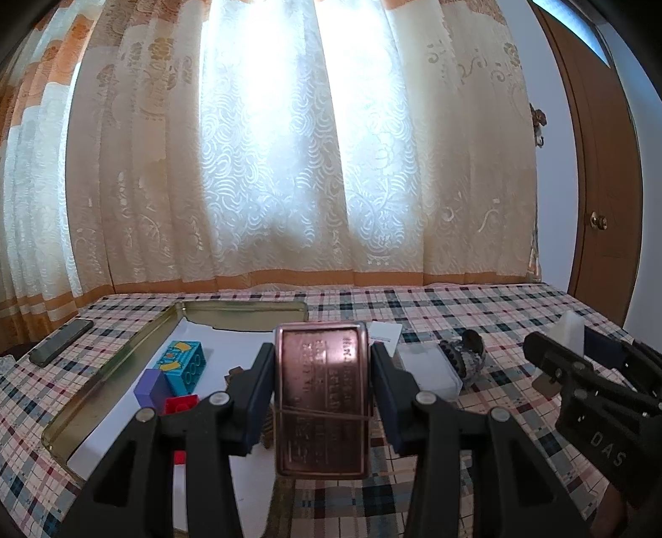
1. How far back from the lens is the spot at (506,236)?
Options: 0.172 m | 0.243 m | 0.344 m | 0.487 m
0.487 m
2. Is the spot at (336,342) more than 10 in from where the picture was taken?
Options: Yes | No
No
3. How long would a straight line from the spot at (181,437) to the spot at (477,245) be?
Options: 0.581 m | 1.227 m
0.581 m
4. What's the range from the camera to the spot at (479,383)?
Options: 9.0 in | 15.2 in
9.0 in
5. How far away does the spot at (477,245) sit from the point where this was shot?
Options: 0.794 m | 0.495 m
0.495 m
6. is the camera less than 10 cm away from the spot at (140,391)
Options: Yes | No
No
